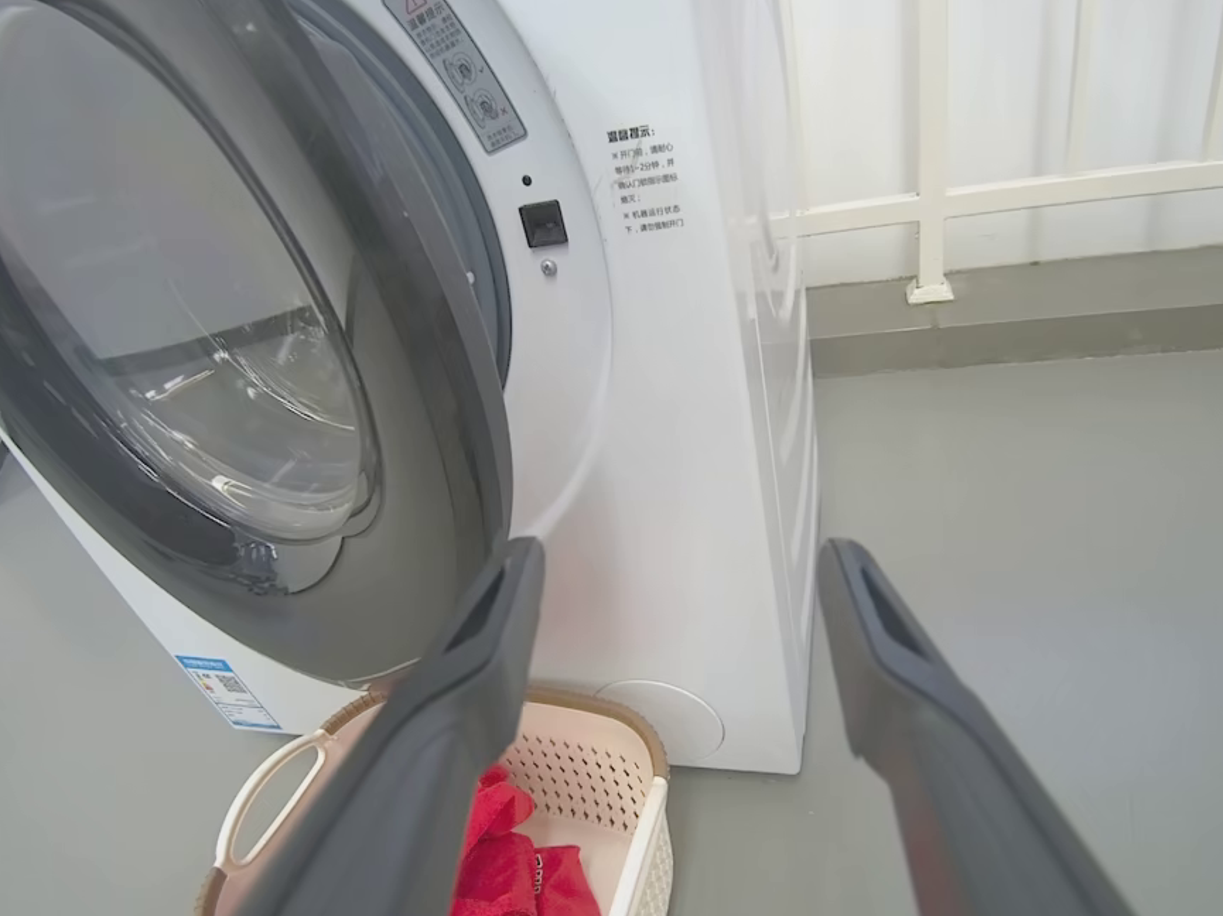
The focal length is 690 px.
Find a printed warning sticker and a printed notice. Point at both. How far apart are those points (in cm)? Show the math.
Printed warning sticker: pixel (423, 13), depth ≈ 30.3 cm
Printed notice: pixel (642, 154), depth ≈ 30.1 cm
Difference in the image plane ≈ 11.9 cm
Depth difference = 30.3 − 30.1 = 0.2 cm
Distance = √(difference in the image plane² + depth difference²) = √(11.9² + 0.2²) = 11.9 cm
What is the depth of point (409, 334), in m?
0.232
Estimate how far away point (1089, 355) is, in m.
1.032
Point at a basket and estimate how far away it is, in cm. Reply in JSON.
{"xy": [586, 755], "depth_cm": 48.7}
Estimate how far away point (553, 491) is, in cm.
43.0
